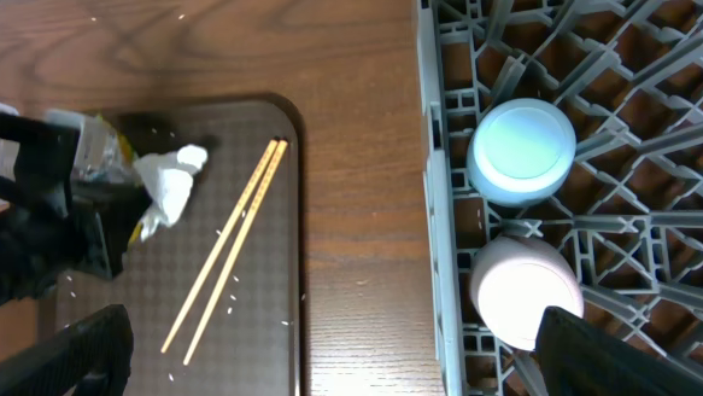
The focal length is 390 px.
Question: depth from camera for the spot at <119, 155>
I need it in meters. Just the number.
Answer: 0.349

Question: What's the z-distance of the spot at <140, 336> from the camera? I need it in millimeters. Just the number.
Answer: 83

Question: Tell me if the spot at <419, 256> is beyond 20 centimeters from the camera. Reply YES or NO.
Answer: YES

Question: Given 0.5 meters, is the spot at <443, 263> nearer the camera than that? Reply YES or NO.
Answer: YES

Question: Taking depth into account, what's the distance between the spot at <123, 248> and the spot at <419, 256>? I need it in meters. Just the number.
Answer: 0.260

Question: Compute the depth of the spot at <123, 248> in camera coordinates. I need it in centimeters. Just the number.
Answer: 33.7

